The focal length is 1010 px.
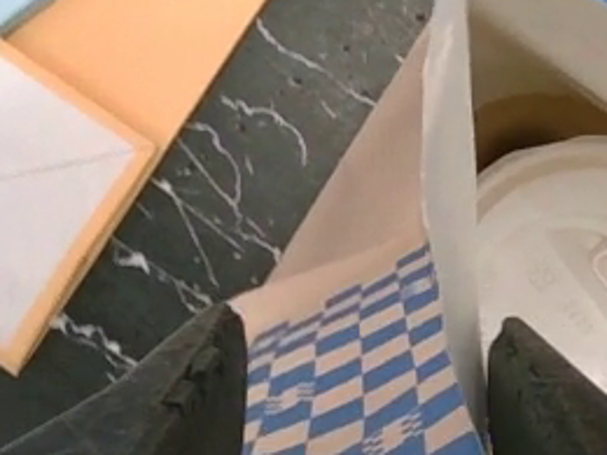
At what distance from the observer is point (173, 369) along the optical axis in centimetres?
11.5

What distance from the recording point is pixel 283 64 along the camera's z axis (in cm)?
38.6

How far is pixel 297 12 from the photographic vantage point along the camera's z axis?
38.3cm

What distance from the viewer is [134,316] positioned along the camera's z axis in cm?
40.0

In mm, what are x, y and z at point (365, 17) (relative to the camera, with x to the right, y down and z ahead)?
(24, -80, 382)

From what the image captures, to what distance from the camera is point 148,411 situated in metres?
0.10

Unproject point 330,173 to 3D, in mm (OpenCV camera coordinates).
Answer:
(11, -21, 389)

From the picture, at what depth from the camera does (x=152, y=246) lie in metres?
0.40

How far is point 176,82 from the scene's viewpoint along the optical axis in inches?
15.10

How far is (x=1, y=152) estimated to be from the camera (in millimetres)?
388

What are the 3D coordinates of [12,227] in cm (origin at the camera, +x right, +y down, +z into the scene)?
(-10.9, 0.0, 39.2)

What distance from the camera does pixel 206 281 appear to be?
39.6cm
